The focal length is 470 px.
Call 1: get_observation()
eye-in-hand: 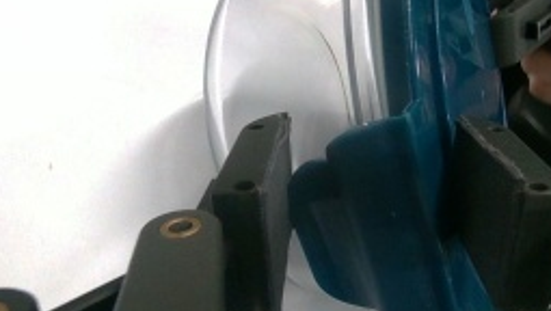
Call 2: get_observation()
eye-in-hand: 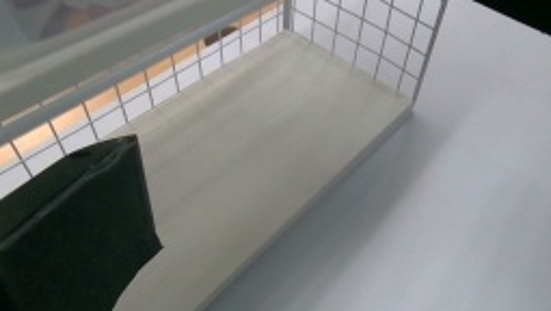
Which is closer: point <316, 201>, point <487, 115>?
point <316, 201>
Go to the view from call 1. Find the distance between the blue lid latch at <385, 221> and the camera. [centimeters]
9.8 cm
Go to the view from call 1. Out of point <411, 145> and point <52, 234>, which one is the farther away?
point <52, 234>
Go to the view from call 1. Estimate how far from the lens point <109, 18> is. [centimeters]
18.3 cm
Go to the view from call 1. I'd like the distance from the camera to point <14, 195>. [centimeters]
13.3 cm
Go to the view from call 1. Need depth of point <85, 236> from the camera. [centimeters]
13.8 cm
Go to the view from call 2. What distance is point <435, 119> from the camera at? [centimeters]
41.6 cm
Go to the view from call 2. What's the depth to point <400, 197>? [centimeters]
35.8 cm
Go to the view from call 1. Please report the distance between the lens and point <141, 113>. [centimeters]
17.0 cm
